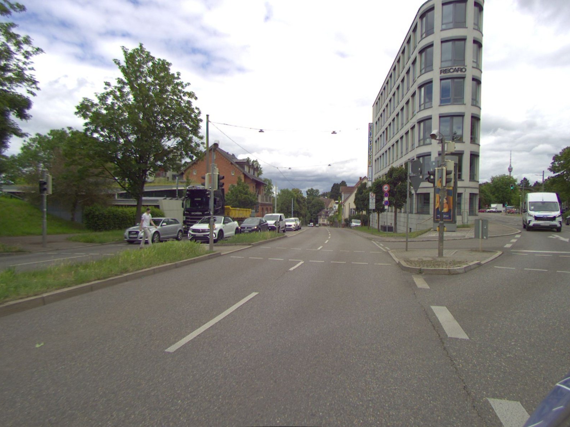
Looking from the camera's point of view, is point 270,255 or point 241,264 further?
point 270,255

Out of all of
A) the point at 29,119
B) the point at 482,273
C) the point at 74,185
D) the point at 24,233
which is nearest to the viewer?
the point at 482,273

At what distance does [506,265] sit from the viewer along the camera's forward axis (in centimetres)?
990

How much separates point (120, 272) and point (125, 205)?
2566 cm

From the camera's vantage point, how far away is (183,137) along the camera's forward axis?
21.9 meters

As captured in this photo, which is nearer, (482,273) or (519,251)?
(482,273)

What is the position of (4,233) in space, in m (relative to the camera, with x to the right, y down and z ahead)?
(-16.02, 1.13, 20.13)

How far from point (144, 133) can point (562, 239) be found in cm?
2326

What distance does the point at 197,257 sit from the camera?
1073 cm

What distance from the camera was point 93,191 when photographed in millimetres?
28199

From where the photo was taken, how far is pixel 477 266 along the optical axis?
31.9 feet

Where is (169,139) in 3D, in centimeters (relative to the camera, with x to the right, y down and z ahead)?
(-785, -485, 2403)

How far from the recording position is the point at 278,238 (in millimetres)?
22360

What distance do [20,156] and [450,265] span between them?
256 feet

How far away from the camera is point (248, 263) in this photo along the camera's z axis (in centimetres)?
1050

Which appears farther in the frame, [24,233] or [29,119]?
[24,233]

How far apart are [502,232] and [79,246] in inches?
935

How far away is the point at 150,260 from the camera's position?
9.23m

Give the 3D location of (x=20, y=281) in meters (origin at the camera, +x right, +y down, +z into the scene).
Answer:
(-4.61, 1.15, 6.16)

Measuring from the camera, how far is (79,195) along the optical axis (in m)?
27.3

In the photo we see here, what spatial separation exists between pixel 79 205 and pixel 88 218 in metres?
2.49

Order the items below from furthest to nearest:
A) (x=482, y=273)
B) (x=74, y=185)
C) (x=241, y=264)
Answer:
(x=74, y=185)
(x=241, y=264)
(x=482, y=273)

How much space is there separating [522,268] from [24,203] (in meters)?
30.7
